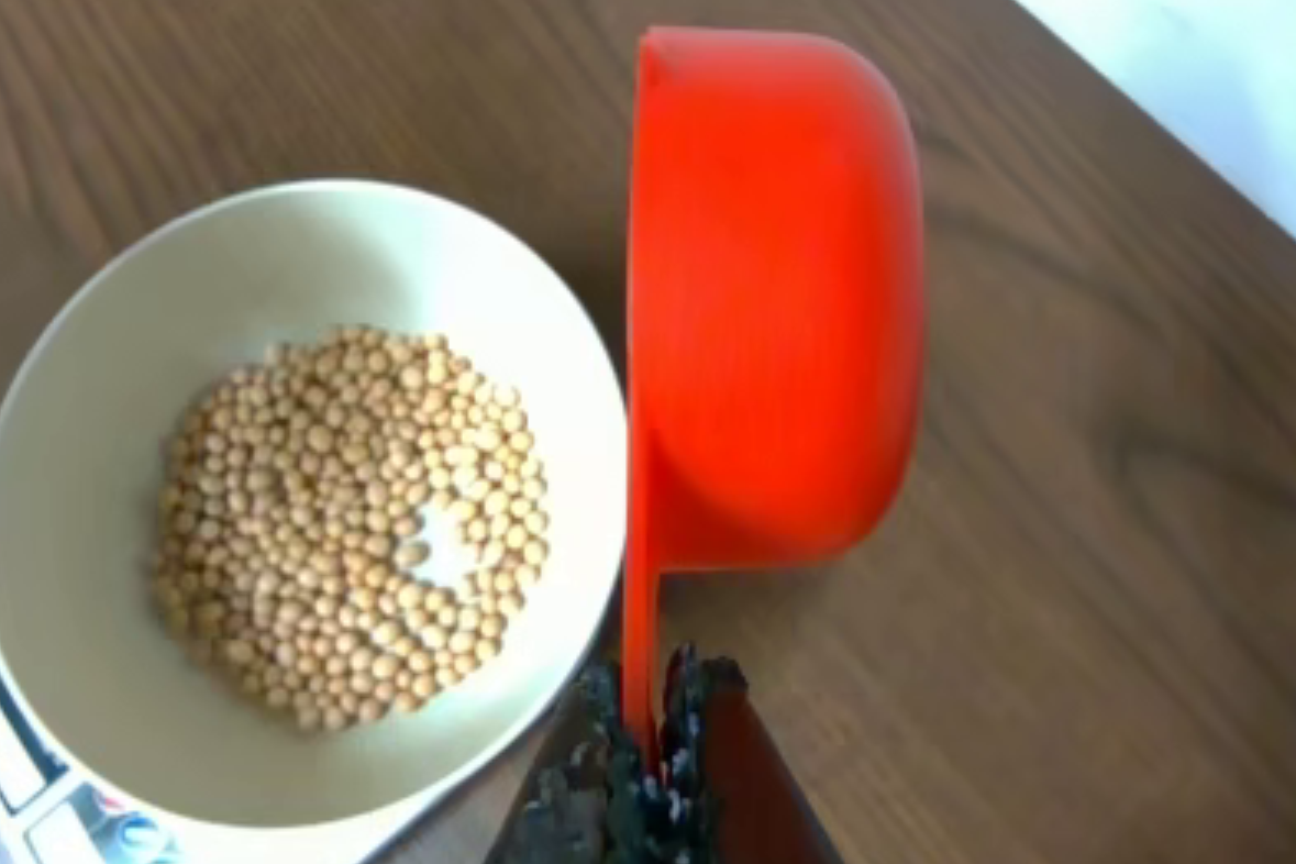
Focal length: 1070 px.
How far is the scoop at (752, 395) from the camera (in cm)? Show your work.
True size ≈ 2.7 cm
Opposite edges: (632, 393), (919, 398)
Size in pixels = √((919 − 632)² + (398 − 393)²) = 287 px
Distance from the camera = focal length × true size / size in pixels = 1070 × 2.7 / 287 = 10.1 cm
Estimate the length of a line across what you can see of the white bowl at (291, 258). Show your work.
True size ≈ 16.6 cm
Opposite edges: (300, 186), (300, 826)
Size in pixels = 826 − 186 = 640 px
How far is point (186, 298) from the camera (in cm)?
30.7
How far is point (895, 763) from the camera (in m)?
0.338
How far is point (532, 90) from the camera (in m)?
0.419
